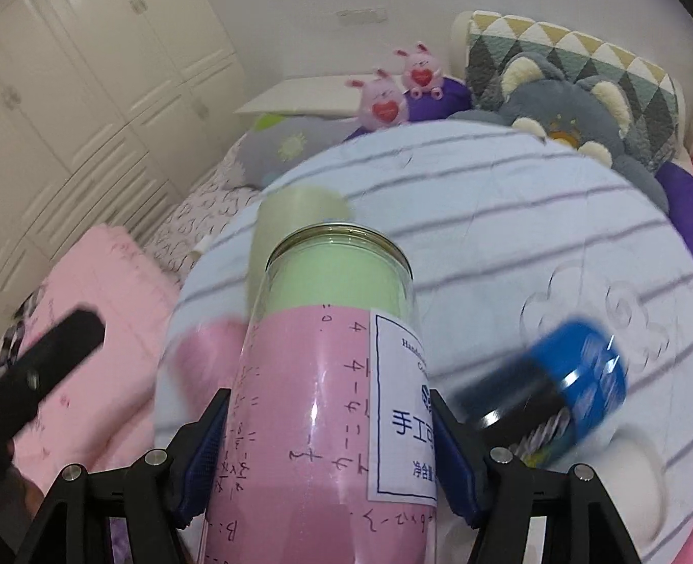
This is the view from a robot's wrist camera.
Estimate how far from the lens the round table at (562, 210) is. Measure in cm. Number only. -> 24.3
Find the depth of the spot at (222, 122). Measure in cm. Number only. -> 164.3
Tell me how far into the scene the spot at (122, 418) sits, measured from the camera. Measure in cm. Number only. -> 48.4
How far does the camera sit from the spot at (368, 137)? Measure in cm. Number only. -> 38.0
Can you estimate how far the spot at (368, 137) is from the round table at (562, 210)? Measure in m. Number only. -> 0.250
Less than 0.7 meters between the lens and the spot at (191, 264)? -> no
